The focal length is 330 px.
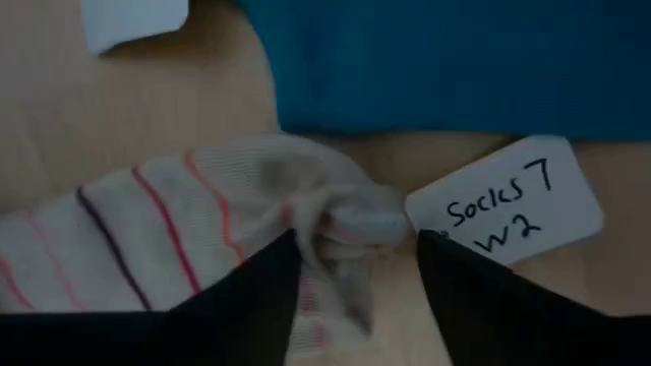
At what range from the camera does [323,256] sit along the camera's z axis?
4.10 inches

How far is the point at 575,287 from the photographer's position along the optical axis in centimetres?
10.9

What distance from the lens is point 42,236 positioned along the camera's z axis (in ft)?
0.36

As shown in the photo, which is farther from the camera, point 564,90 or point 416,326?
point 416,326

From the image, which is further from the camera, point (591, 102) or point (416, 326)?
point (416, 326)

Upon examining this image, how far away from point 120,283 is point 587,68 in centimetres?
15.9

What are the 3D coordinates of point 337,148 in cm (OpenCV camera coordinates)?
(0.4, -1.2, 10.7)

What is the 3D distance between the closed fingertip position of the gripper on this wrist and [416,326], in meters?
0.04

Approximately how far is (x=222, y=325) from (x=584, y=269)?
0.12 m

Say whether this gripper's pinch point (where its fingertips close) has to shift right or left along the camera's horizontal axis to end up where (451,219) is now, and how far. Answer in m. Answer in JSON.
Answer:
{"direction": "right", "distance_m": 0.031}

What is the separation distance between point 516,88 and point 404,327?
86mm

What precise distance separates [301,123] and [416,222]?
1.95 inches

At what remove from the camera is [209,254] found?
0.351 feet

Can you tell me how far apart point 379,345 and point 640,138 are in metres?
0.10

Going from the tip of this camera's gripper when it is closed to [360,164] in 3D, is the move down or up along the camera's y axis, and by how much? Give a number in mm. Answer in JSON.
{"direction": "up", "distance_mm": 25}

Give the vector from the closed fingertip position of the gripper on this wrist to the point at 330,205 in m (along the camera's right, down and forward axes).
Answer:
(-0.009, -0.012, -0.011)

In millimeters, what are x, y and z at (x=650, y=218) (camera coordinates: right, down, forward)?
(102, 11, 103)

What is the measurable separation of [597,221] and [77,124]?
176mm

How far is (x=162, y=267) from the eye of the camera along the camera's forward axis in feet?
0.36

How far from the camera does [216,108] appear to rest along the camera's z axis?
10.8 centimetres

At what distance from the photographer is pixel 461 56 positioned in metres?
0.09

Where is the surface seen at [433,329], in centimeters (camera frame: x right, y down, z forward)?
(3.8, 5.1, 11.6)

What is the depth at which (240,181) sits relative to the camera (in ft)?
0.33

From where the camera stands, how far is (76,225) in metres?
0.11
